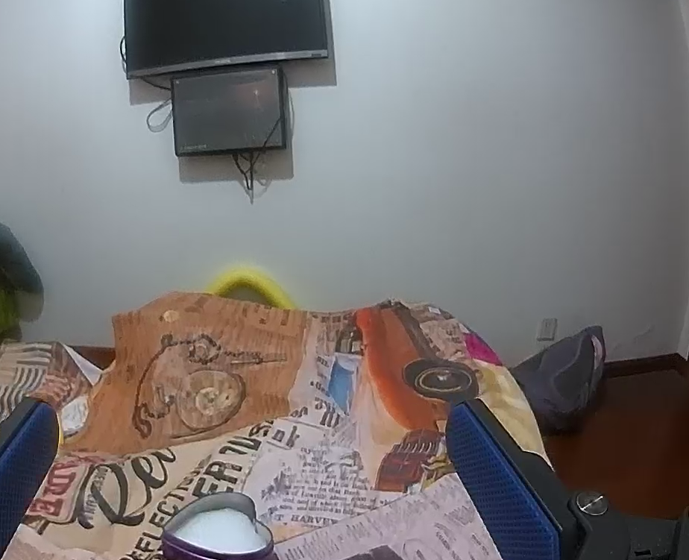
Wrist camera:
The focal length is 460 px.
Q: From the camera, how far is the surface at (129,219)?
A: 1600 millimeters.
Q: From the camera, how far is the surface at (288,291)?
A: 1700 millimeters.
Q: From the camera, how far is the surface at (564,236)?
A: 1679 millimeters.
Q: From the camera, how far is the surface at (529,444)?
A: 699 millimeters.
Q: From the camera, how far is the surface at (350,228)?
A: 1646 millimeters.
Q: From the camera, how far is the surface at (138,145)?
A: 1533 millimeters.
